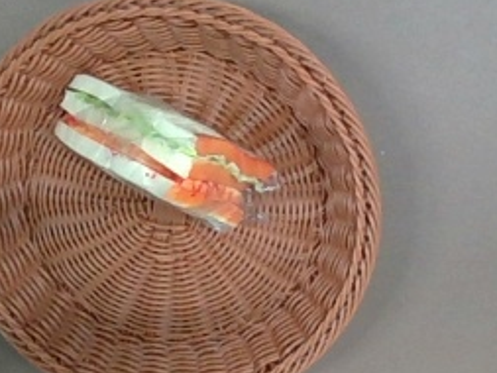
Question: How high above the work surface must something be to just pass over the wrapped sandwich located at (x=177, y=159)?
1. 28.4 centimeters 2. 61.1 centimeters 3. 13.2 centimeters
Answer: 3

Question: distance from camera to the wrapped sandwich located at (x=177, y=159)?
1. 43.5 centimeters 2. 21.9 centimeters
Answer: 1

